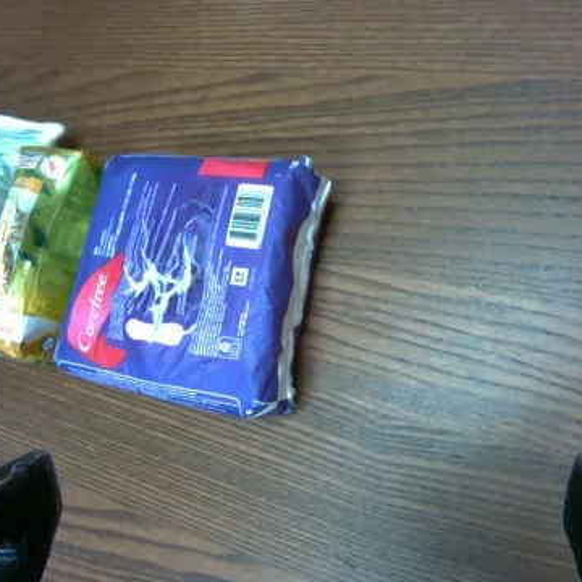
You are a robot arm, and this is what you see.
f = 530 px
required lateral move for the packet seen at 193,275 ... left
gripper advance to level with the packet seen at 193,275 ... 16.4 cm
the barcode left or right of hand ... left
approach-axis distance from the fingertips to the barcode ... 18.3 cm
